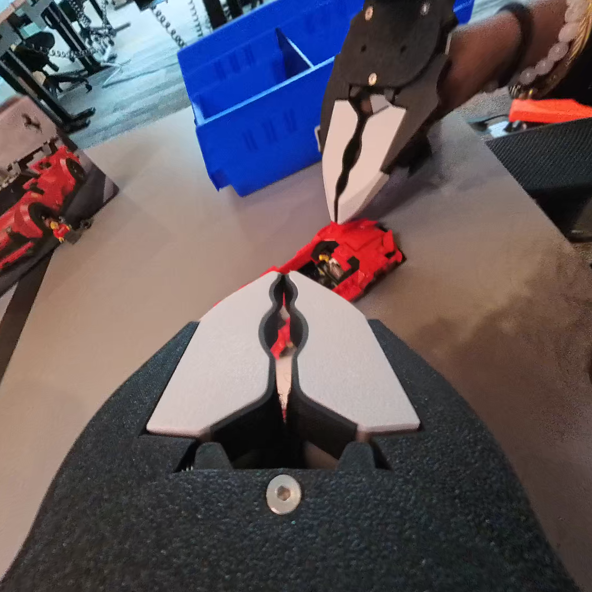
[request] Please report the distance between the lens and the spot at column 242, row 284. Give it in mm.
[reply] about 291 millimeters
[request] Compute the depth difference, the spot at column 327, row 127 minus the spot at column 484, row 375. Give it in mm.
[reply] about 37 millimeters
[request] Is the spot at column 440, row 34 more than 80 millimeters from where the picture was taken? True or false?
[reply] true
[request] How far off is the spot at column 138, row 106 from whoever took this picture? Give it in mm.
[reply] about 2299 millimeters
[request] closest to cam between the spot at column 192, row 10 and the spot at column 94, row 204?
[reply] the spot at column 94, row 204
[request] Could you tell me how far apart the spot at column 327, row 127 and the spot at column 192, row 10 really are? Give it in mm.
[reply] about 4055 millimeters
